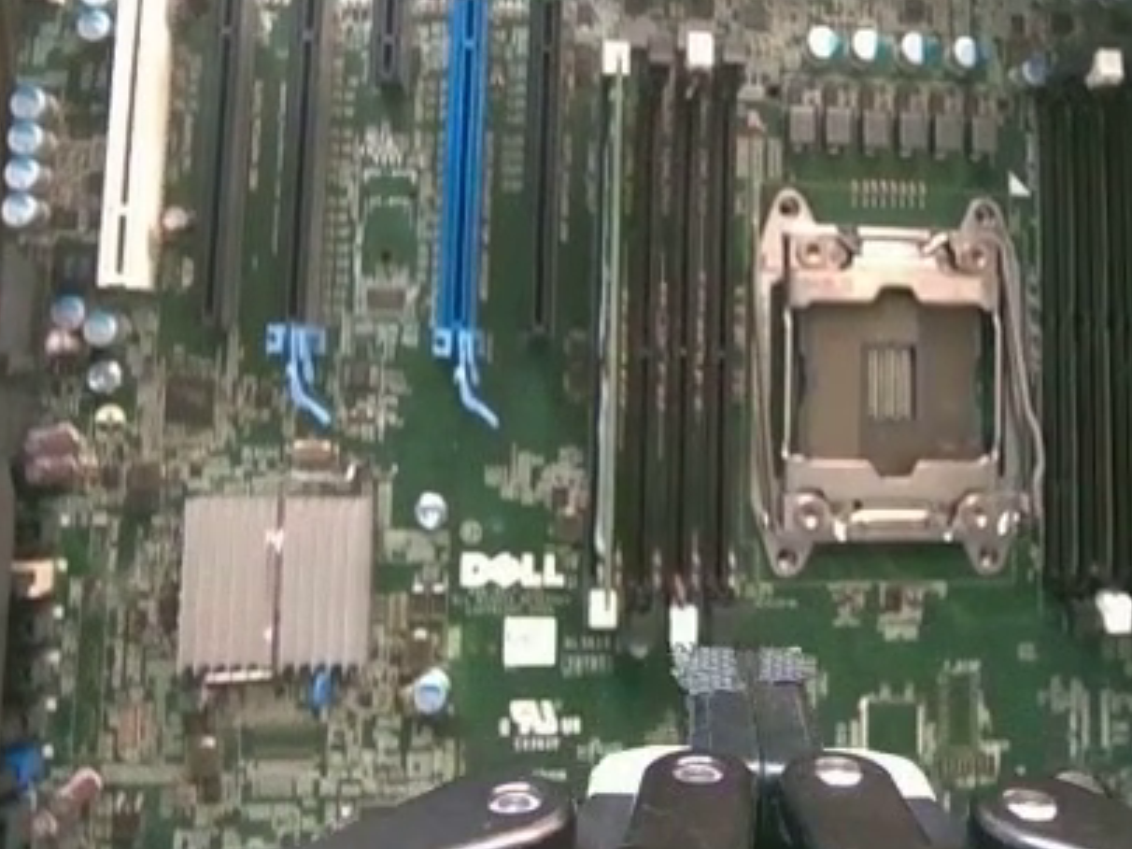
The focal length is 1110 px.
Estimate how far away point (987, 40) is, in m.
0.314
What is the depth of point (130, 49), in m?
0.272
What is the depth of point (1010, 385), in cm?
30.4
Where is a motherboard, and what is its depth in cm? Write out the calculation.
Location: (536, 245)
Edges: (50, 375), (1041, 339)
Size in the image = √((1041 − 50)² + (375 − 339)²) = 992 px
Actual size ≈ 26.1 cm
Depth = focal length × actual size / size in the image = 1110 × 26.1 / 992 = 29.2 cm
